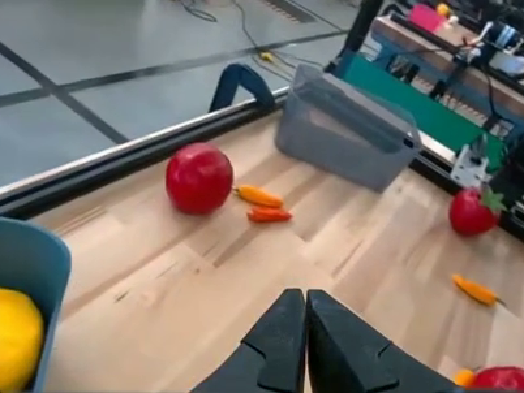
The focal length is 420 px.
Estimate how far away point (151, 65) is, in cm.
255.5
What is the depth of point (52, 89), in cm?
201.3
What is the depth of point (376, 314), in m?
0.427
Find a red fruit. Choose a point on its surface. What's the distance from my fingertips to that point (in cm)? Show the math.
Where the fingertips would meet: at (309, 311), depth ≈ 11.0 cm
Red fruit: at (198, 169), depth ≈ 40.4 cm
Forward = object depth - fingertip depth = 40.4 - 11.0 = 29.4 cm
Right of the fingertips ≈ -7.8 cm
Down from the fingertips ≈ -8.4 cm
Straight-line distance = √(forward² + right² + down²) = √(29.4² + (-7.8)² + (-8.4)²) = 31.6 cm
